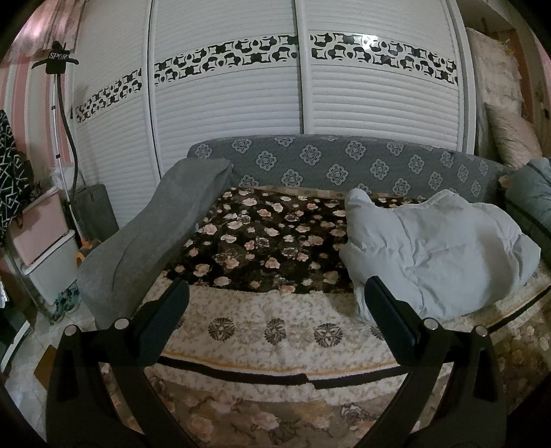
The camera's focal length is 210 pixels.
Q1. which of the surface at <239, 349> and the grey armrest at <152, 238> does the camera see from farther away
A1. grey armrest at <152, 238>

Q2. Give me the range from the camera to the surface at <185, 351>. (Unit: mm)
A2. 283

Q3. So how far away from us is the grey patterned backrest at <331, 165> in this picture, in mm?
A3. 830

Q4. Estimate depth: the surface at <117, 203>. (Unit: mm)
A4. 1467

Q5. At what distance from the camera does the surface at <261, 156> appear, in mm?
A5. 869

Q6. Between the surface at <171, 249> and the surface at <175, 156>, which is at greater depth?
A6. surface at <175, 156>

